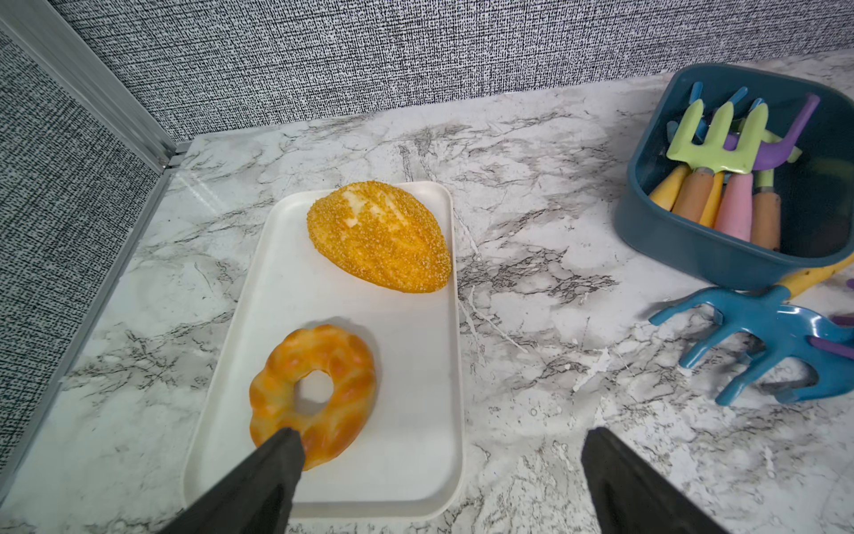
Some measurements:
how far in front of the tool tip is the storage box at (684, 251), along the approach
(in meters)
~0.177 m

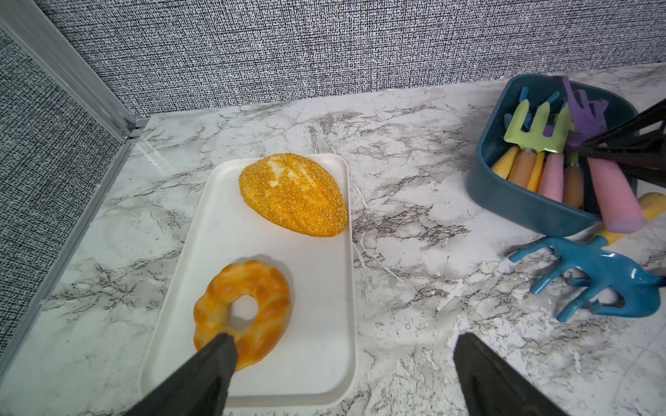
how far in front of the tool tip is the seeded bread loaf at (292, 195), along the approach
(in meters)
~0.199 m

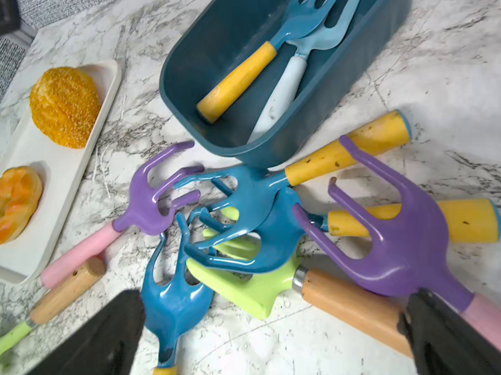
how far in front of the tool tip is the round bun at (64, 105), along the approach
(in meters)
~0.300 m

